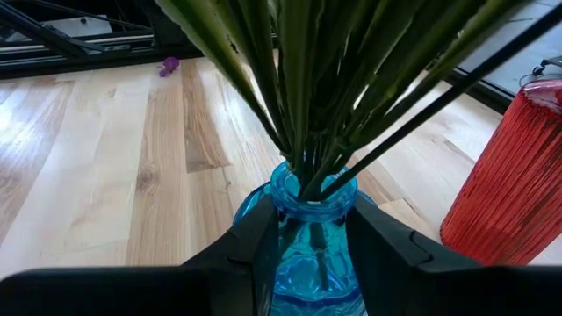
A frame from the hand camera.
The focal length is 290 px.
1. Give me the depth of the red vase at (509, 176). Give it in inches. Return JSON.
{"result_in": 6}
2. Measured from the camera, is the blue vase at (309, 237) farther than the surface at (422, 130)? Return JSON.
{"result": false}
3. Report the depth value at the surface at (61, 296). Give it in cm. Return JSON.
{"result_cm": 4}
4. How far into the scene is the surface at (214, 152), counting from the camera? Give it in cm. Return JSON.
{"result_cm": 28}
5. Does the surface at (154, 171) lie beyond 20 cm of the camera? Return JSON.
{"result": true}
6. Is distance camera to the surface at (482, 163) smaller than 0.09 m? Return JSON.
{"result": false}
